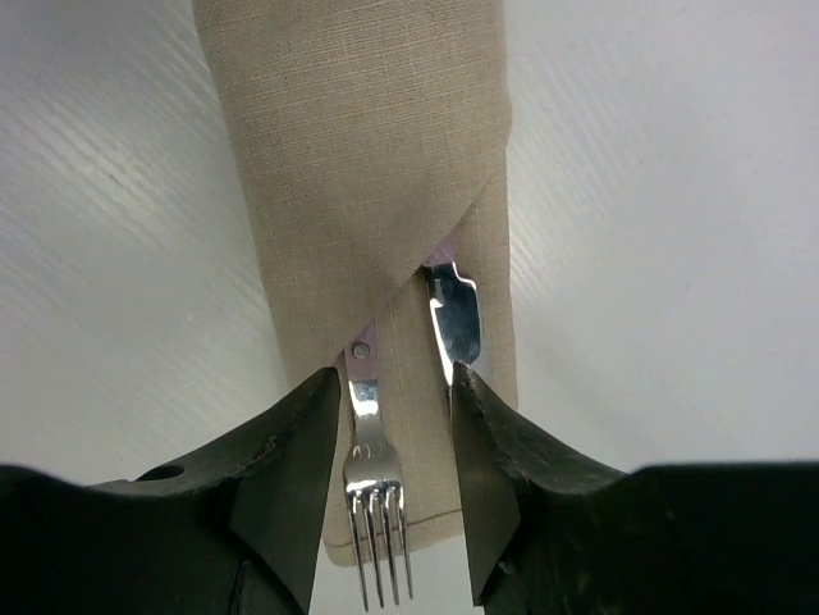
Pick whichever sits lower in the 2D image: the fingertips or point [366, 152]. In the 2D image, the fingertips appear lower than point [366, 152].
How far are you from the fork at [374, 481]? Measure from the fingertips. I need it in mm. About 72 millimetres.
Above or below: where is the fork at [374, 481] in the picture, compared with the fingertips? The fork at [374, 481] appears below the fingertips in the picture.
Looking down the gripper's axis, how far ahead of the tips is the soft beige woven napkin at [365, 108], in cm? 5.3 centimetres more.
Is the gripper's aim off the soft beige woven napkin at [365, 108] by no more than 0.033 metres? No.
